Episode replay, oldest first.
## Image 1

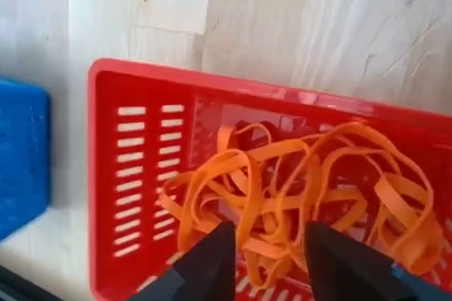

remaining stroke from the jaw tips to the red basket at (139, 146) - 6cm.
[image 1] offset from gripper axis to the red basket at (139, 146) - Left: 6cm / up: 2cm.
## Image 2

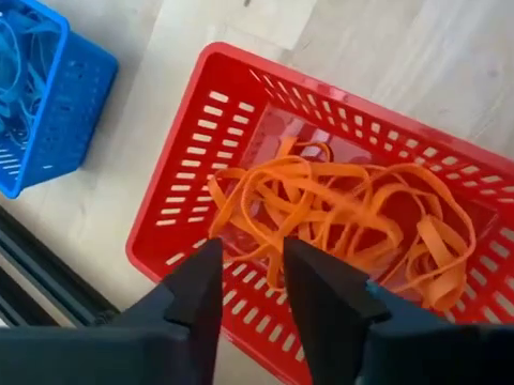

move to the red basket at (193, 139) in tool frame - Left: 2cm / up: 2cm / forward: 7cm.
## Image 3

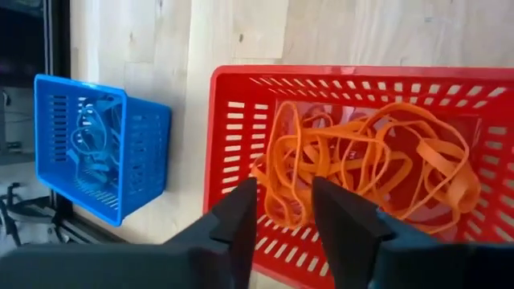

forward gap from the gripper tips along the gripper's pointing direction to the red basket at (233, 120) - 7cm.
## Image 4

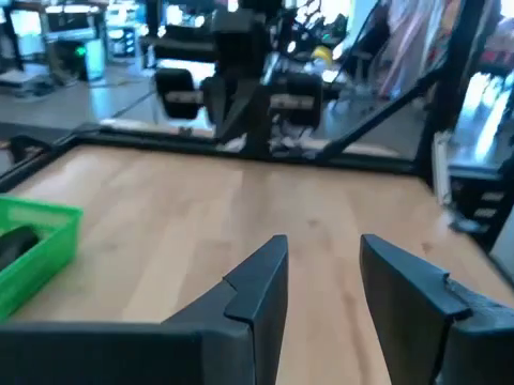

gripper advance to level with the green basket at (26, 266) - 20cm.
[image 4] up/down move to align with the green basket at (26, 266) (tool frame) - Down: 13cm.
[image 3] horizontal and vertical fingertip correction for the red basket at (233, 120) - Left: 3cm / up: 1cm.
